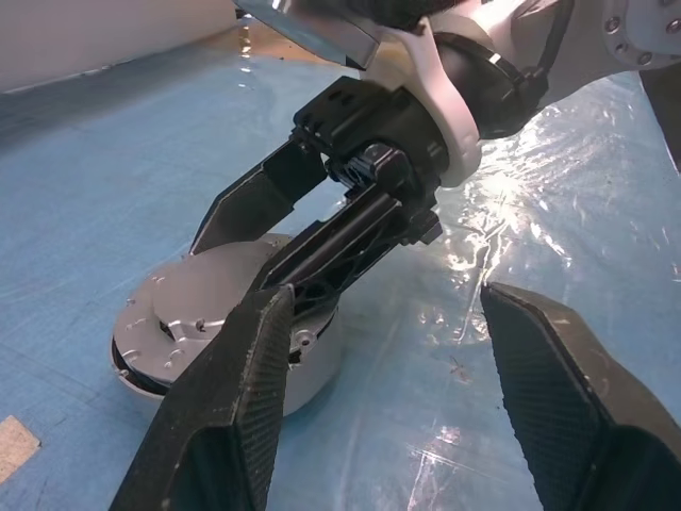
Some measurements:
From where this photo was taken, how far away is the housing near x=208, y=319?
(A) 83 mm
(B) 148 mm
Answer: (B) 148 mm
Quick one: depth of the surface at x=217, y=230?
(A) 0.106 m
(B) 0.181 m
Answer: (B) 0.181 m
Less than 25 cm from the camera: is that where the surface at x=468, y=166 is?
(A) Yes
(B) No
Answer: (A) Yes
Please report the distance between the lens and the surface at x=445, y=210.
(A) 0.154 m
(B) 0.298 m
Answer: (B) 0.298 m
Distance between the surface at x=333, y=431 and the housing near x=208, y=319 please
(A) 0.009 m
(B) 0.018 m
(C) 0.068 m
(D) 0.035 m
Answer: (C) 0.068 m
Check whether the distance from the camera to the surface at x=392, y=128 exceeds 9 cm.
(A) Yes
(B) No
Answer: (A) Yes
